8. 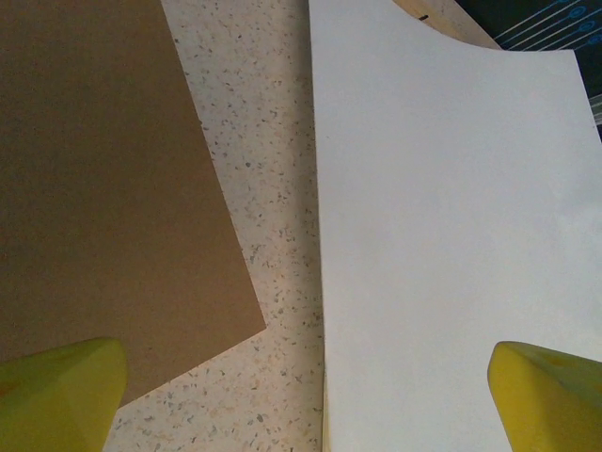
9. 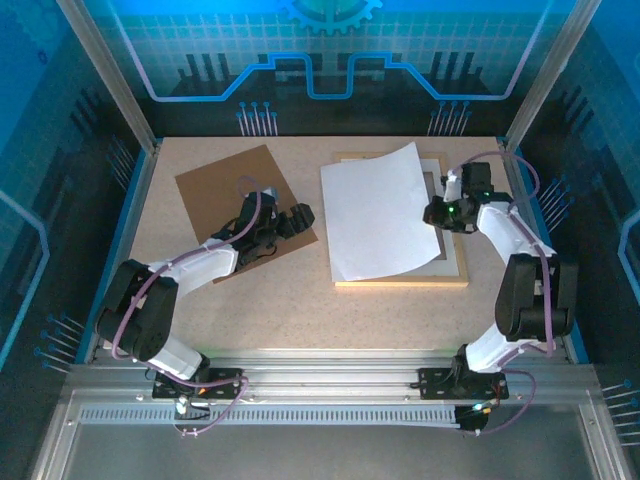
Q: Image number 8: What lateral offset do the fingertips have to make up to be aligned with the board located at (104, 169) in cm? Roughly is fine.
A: 9 to the left
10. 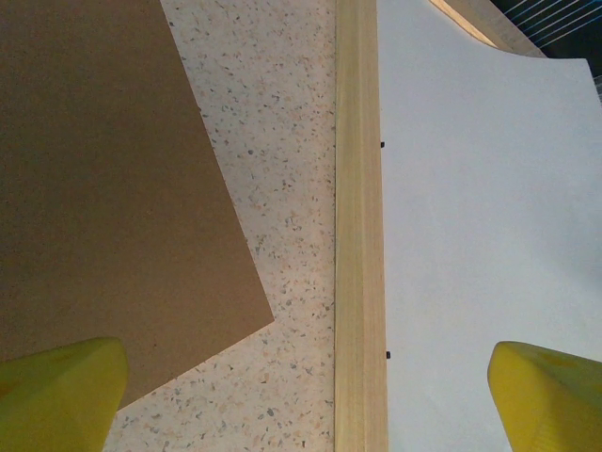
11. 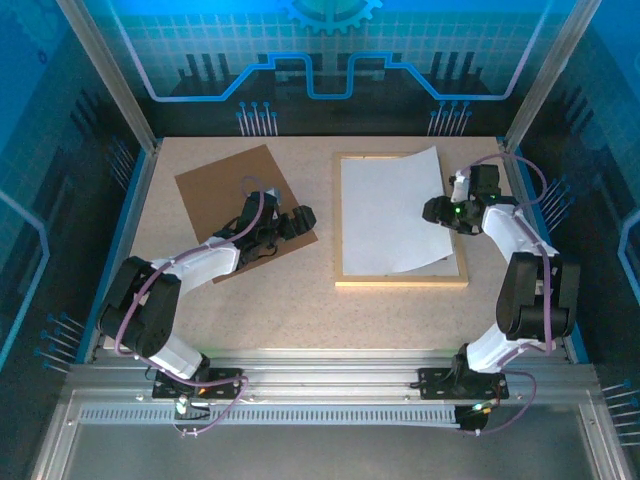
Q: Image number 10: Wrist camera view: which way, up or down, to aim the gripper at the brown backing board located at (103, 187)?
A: up
